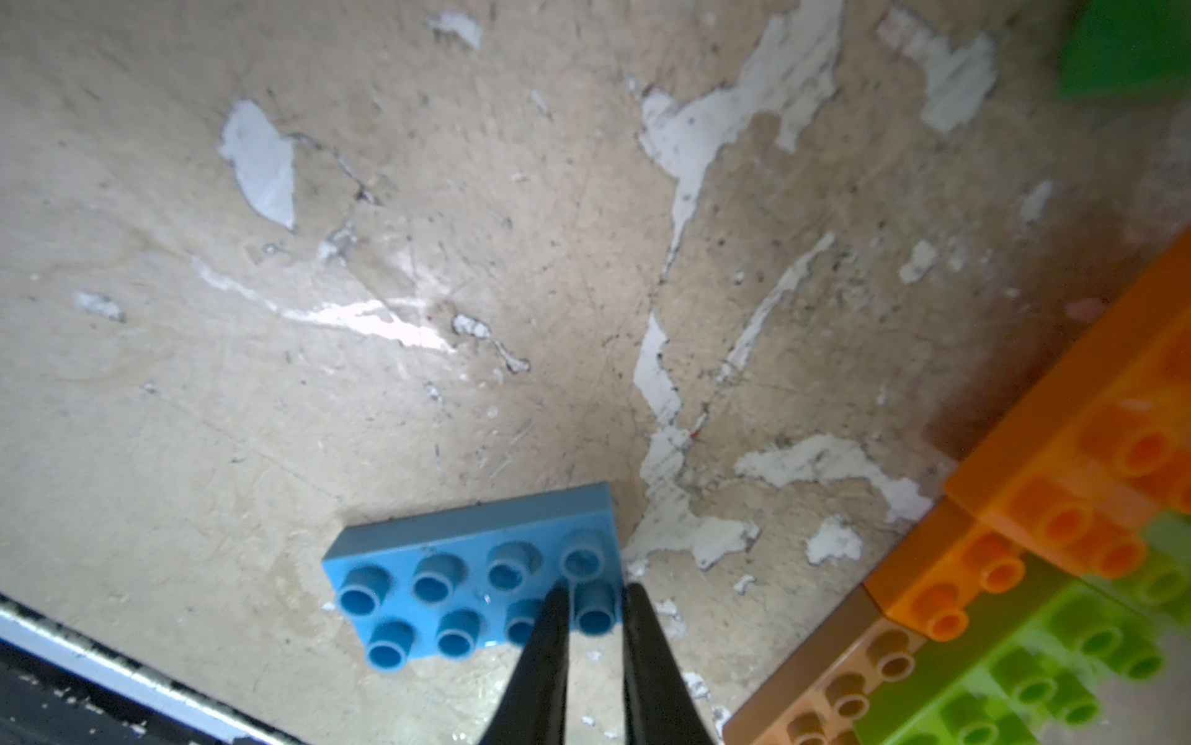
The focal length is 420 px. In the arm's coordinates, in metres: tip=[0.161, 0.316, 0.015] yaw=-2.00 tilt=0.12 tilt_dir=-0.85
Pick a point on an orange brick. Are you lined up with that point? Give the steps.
Orange brick: at (953, 560)
Spot straight below the gripper: (595, 610)
Offset right in the image ≈ 0.083 m
Offset up in the image ≈ 0.009 m
Image right, in the arm's axes = (cos(yaw), sin(yaw)) = (cos(-2.00), sin(-2.00)) = (-0.416, -0.909)
Image up, in the arm's axes = (-sin(yaw), cos(yaw)) = (0.909, -0.416)
Move = offset right × image right + offset up × image up = 0.083 × (-0.416, -0.909) + 0.009 × (0.909, -0.416) = (-0.026, -0.079) m
Goal = tip + move = (0.161, 0.316) + (-0.026, -0.079) = (0.135, 0.237) m
Length of the move = √((-0.026)² + (-0.079)²) = 0.083 m
Lined up (within 0.02 m)? 0.083 ≥ 0.02, so no
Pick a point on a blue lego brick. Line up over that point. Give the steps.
Blue lego brick: at (444, 580)
Spot straight below the gripper: (595, 610)
Offset right in the image ≈ -0.032 m
Offset up in the image ≈ 0.011 m
Image right, in the arm's axes = (cos(yaw), sin(yaw)) = (cos(-2.00), sin(-2.00)) = (-0.416, -0.909)
Image up, in the arm's axes = (-sin(yaw), cos(yaw)) = (0.909, -0.416)
Move = offset right × image right + offset up × image up = -0.032 × (-0.416, -0.909) + 0.011 × (0.909, -0.416) = (0.023, 0.025) m
Goal = tip + move = (0.161, 0.316) + (0.023, 0.025) = (0.184, 0.341) m
Length of the move = √(0.023² + 0.025²) = 0.034 m
Lined up already (within 0.02 m)? 0.034 ≥ 0.02, so no
